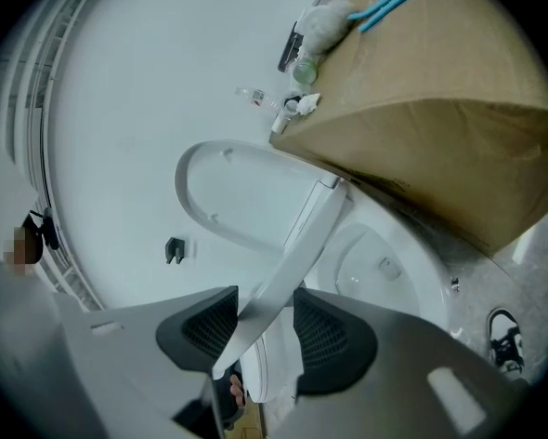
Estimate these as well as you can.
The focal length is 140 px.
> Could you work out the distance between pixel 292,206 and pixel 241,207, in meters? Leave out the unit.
0.189
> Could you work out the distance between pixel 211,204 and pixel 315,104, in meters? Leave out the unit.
0.462
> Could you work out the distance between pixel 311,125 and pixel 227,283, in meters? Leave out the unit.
1.189
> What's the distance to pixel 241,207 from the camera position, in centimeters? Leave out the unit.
51.4
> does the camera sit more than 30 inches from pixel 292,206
No.
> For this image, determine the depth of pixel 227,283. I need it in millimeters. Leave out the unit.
1067
